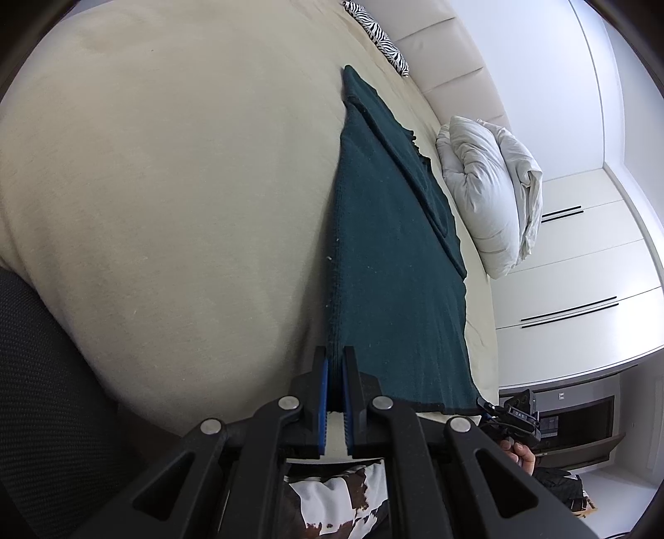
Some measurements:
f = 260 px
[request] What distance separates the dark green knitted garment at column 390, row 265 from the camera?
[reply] Approximately 250 mm.
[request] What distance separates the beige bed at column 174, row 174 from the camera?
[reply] Approximately 96 mm.
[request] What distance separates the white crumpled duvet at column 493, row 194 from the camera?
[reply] Approximately 671 mm.
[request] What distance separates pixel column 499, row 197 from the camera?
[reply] Approximately 678 mm.
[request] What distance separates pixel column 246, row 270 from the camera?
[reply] Approximately 122 mm.
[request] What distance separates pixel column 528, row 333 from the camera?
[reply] Approximately 1494 mm.
